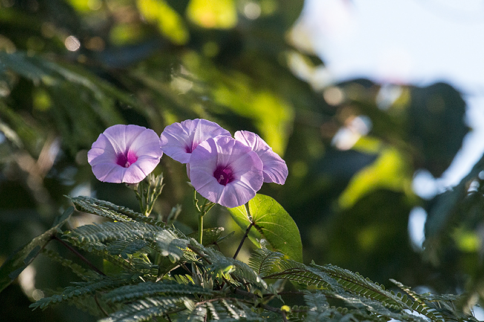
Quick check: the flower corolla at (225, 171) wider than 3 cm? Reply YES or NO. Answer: YES
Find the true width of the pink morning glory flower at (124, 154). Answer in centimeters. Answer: roughly 5 cm
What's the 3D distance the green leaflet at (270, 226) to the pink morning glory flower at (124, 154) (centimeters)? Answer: Looks like 12 cm.
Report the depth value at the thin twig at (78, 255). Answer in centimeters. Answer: That's 45 cm.
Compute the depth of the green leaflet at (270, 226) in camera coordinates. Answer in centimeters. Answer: Its depth is about 50 cm.
